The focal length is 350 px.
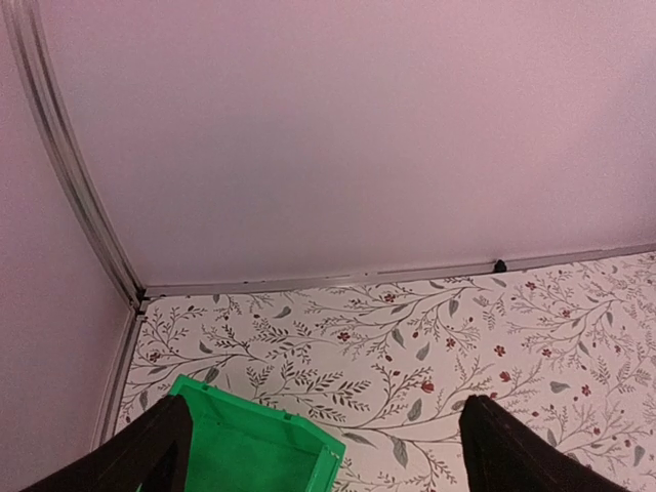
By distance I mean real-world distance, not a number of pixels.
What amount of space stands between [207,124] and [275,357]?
0.296 m

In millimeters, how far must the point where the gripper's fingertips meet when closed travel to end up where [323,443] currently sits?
250

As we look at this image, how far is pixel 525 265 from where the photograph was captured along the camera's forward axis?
1.765 ft

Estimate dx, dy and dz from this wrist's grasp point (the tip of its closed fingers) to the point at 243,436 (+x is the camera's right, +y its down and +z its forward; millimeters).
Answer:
(-92, 166, 250)

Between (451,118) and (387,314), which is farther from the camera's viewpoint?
(387,314)

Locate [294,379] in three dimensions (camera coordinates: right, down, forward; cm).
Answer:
(-3.7, 16.8, 40.2)

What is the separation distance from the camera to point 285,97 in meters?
0.359

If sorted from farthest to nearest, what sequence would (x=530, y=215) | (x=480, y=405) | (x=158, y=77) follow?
(x=530, y=215) > (x=158, y=77) > (x=480, y=405)

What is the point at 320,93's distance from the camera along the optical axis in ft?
1.177

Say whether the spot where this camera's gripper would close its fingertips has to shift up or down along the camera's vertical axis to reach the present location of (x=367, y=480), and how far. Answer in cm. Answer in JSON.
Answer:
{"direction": "down", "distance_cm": 19.8}

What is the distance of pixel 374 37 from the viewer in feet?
1.050

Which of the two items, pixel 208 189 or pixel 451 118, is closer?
pixel 451 118

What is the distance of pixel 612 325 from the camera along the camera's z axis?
0.416 meters

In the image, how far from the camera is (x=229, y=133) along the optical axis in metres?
0.382

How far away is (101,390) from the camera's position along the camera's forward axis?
0.412m

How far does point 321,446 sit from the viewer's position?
304 millimetres

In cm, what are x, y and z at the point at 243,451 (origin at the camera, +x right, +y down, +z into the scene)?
(-8.9, 23.1, 32.9)

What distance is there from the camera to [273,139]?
1.285 ft

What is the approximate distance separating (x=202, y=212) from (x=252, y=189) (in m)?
0.080

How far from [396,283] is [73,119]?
50.4cm

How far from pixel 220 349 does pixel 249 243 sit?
154 millimetres

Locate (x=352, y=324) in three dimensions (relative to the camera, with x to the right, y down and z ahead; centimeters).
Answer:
(3.7, 11.2, 46.1)

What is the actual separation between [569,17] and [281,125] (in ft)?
1.255

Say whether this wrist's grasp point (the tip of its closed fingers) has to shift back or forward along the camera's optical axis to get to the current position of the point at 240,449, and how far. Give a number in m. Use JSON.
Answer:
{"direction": "forward", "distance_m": 0.238}

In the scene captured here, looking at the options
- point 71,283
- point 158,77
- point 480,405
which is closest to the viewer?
point 480,405

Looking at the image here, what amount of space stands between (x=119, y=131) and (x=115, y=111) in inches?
1.08

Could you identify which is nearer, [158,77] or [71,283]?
[158,77]
